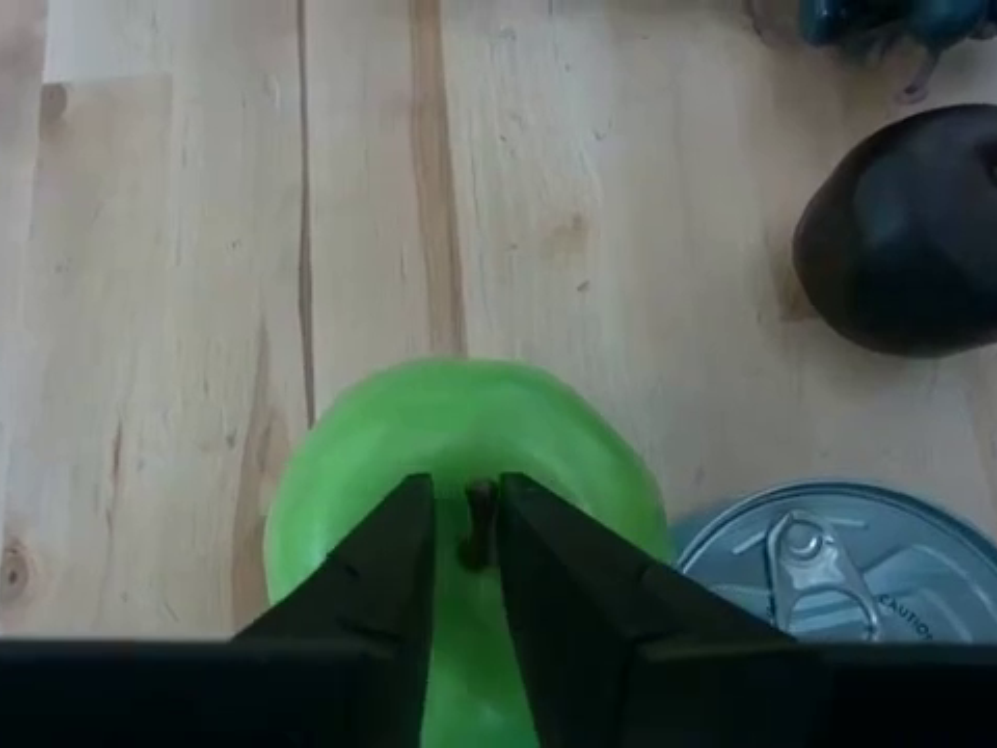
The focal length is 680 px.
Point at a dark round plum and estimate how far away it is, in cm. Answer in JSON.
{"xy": [937, 229], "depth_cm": 14.1}
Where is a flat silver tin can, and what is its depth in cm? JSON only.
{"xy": [850, 593], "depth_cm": 13.9}
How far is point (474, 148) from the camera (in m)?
0.203
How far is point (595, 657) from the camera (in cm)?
6.7
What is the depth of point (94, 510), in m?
0.183
